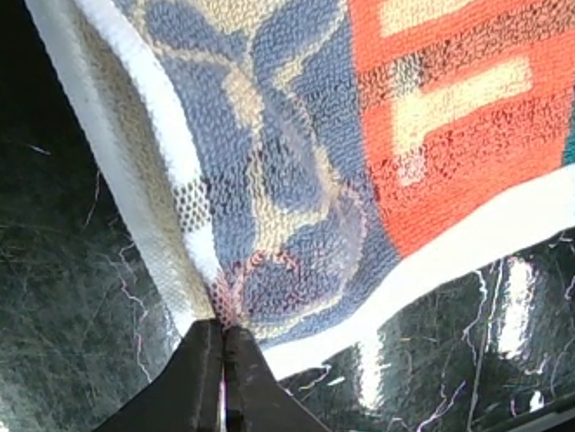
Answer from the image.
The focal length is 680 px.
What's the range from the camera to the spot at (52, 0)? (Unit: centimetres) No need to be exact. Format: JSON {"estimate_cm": 12}
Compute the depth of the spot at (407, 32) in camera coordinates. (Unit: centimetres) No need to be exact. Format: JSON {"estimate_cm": 16}
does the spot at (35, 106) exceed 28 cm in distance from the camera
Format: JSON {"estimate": false}
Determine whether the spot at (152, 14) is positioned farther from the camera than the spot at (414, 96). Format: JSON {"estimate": false}
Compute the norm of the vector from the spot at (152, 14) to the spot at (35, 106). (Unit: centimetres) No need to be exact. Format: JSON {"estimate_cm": 3}
